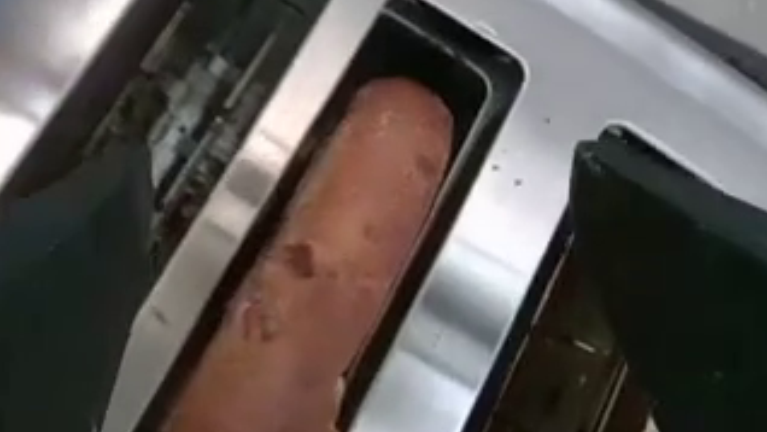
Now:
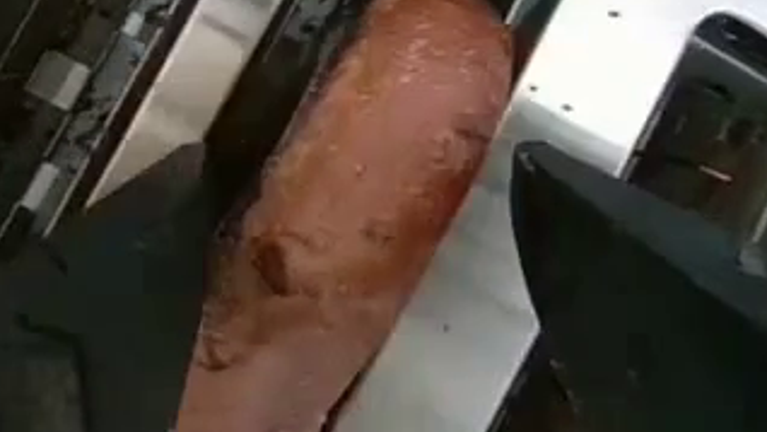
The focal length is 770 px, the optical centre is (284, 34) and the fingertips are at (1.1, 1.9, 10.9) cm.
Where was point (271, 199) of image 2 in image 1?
[297, 218]
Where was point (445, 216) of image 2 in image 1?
[417, 225]
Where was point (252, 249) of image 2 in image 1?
[286, 252]
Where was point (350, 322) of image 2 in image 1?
[358, 295]
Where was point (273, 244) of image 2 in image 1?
[303, 245]
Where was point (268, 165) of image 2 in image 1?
[293, 200]
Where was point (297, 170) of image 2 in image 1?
[313, 198]
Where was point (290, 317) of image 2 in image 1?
[317, 293]
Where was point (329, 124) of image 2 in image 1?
[332, 166]
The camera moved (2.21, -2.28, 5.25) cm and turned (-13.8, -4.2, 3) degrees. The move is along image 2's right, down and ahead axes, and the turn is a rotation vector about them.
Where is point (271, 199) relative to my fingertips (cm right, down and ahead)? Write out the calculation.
In image 1: (297, 218)
Lens distortion: small
Corrected for the turn = (297, 218) rotated by (13.8, 4.2, -3) degrees = (357, 27)
Disparity in y = 27 - 199 = -172 px
Pixels from centre = 27 - 34 = -7 px
Depth = (focal length × move down - pixels from centre × move ahead) / disparity = (770 × (-2.28) - (-7) × 5.25) / (-172) = (-1755.6 - (-36.75)) / (-172) = -1718.85 / (-172) = 10.0 cm
Right of the camera = (x - centre x) × depth / focal length = (271 - 284) × 10.0 / 770 = -0.2 cm
Down from the camera = (y - centre y) × depth / focal length = (199 - 34) × 10.0 / 770 = 2.1 cm
Offset = (right, down, depth) - fingertips = (-0.2, 2.1, 10.0) - (1.1, 1.9, 10.9) = (-1.3, 0.2, -0.9) cm
Between the fingers? yes
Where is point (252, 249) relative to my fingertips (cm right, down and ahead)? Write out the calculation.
In image 1: (286, 252)
Lens distortion: small
Corrected for the turn = (286, 252) rotated by (13.8, 4.2, -3) degrees = (348, 60)
Disparity in y = 60 - 249 = -189 px
Pixels from centre = 60 - 34 = 26 px
Depth = (focal length × move down - pixels from centre × move ahead) / disparity = (770 × (-2.28) - 26 × 5.25) / (-189) = (-1755.6 - 136.5) / (-189) = -1892.1 / (-189) = 10.0 cm
Right of the camera = (x - centre x) × depth / focal length = (252 - 284) × 10.0 / 770 = -0.4 cm
Down from the camera = (y - centre y) × depth / focal length = (249 - 34) × 10.0 / 770 = 2.8 cm
Offset = (right, down, depth) - fingertips = (-0.4, 2.8, 10.0) - (1.1, 1.9, 10.9) = (-1.5, 0.9, -0.9) cm
Between the fingers? yes
